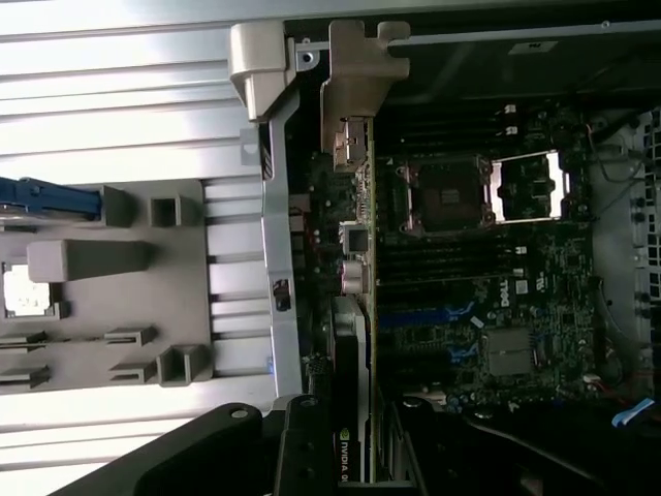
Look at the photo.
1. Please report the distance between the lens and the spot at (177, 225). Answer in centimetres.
41.4
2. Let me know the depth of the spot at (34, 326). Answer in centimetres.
41.0
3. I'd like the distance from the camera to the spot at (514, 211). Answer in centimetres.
40.6
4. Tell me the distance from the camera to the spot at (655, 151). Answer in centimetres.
39.9
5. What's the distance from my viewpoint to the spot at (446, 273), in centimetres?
40.1
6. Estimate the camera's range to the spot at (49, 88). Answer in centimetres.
41.4
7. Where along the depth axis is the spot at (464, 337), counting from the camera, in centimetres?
40.8
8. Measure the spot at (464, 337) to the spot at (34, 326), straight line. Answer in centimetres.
43.6
